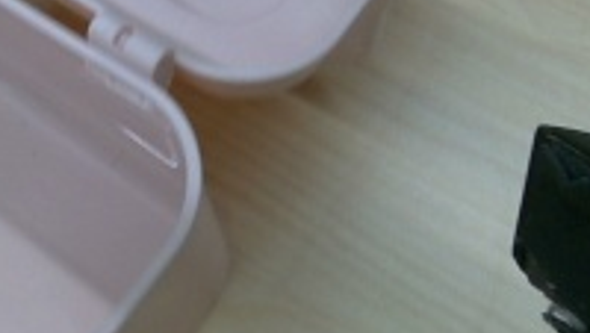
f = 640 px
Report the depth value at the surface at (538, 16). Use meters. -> 0.28 m
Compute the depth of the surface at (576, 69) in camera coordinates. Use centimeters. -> 28 cm
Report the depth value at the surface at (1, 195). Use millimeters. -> 256 mm
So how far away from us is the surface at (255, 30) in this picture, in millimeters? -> 166 mm
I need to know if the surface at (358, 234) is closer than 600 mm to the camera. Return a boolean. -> true
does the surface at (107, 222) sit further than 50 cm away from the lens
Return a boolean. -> false
